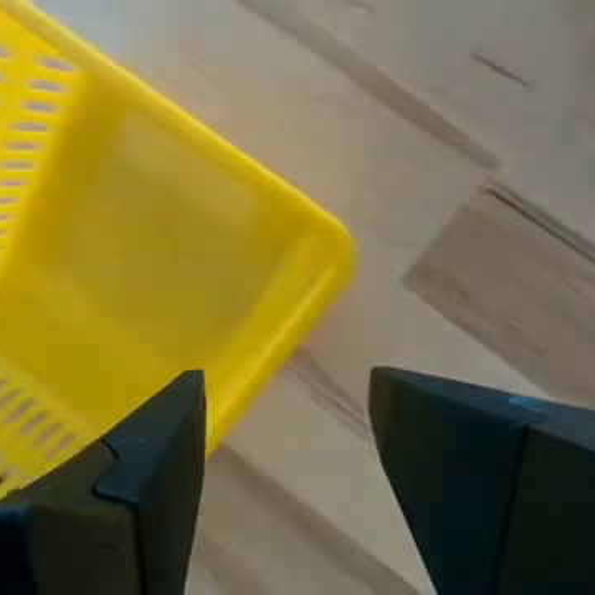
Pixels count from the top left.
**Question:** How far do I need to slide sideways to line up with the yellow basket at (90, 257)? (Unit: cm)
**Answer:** Left 6.5 cm

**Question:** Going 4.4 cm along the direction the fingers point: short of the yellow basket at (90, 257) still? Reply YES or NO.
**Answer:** YES

